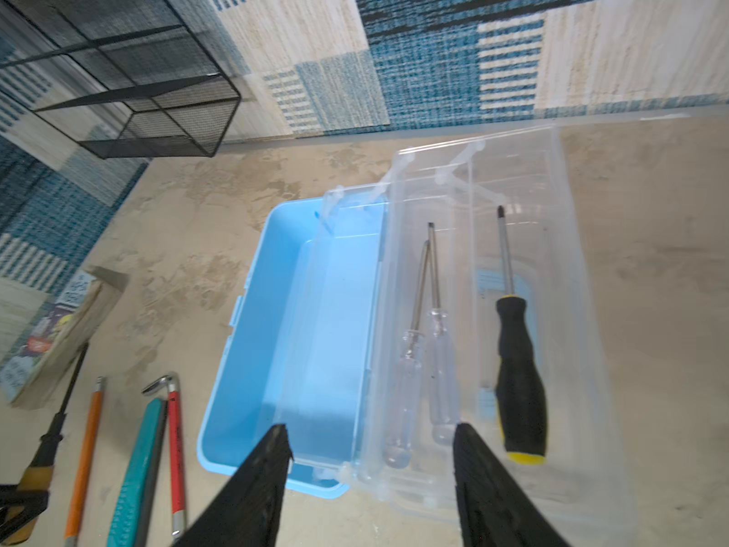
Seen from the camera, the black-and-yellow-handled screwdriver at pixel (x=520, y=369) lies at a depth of 6.4 inches.
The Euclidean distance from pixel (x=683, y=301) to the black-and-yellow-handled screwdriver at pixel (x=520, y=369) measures 8.4 inches.
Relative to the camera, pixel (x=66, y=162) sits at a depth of 25.7 inches.
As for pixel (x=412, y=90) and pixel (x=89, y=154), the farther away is pixel (x=89, y=154).
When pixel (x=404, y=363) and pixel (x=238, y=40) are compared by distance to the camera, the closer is pixel (x=404, y=363).
